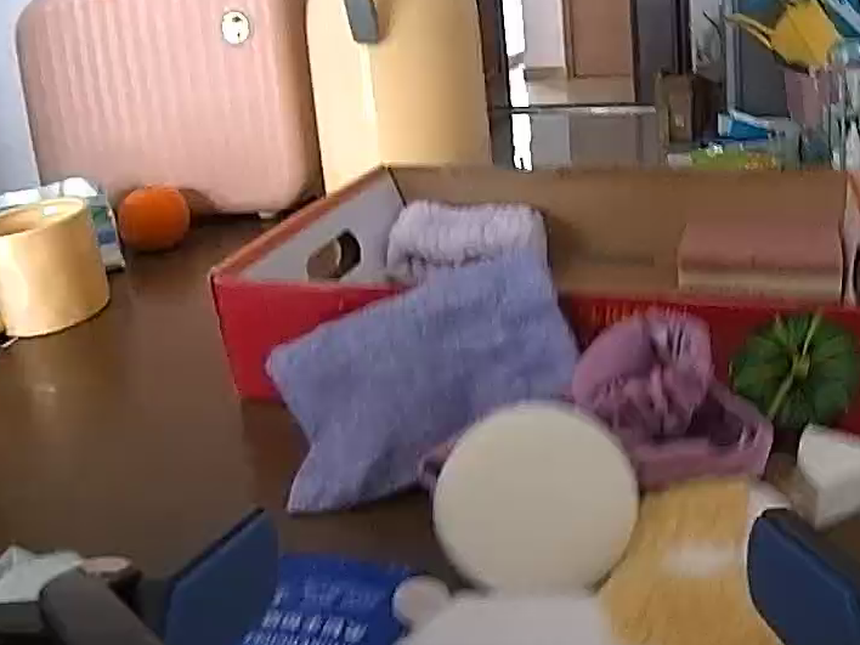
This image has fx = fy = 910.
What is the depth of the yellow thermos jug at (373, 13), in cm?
70.5
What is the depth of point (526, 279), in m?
0.374
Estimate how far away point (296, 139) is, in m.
0.750
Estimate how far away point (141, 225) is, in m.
0.714
